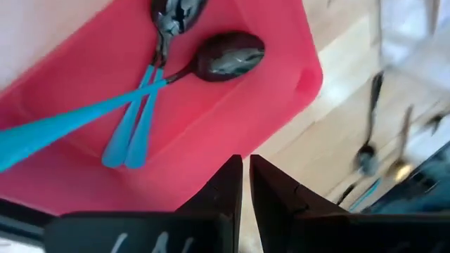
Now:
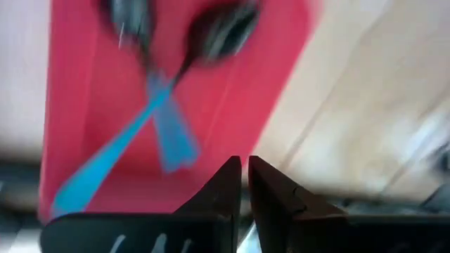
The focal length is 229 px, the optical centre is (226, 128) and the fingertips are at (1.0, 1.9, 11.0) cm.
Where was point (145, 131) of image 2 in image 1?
[112, 116]
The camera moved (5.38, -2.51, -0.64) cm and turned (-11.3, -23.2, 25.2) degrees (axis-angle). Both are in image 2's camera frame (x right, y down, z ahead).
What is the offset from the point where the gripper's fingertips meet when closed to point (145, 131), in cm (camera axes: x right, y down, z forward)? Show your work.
Same point in image 1: (112, 116)
Lens distortion: small
With the camera's turn undone = (112, 116) rotated by (11.3, 23.2, -25.2) degrees = (206, 101)
Parallax in x = 206 - 145 = 61 px
Pixels from centre = 206 - 226 = -20 px
Depth = (focal length × move right - pixels from centre × move ahead) / parallax = (229 × 5.38 - (-20) × (-0.64)) / 61 = (1232.02 - 12.8) / 61 = 1219.22 / 61 = 20.0 cm
Right of the camera = (x - centre x) × depth / focal length = (145 - 226) × 20.0 / 229 = -7.1 cm
Down from the camera = (y - centre y) × depth / focal length = (131 - 128) × 20.0 / 229 = 0.3 cm
Offset = (right, down, depth) - fingertips = (-7.1, 0.3, 20.0) - (1.0, 1.9, 11.0) = (-8.1, -1.6, 9.0) cm
Would the fingertips close on that exact spot? no
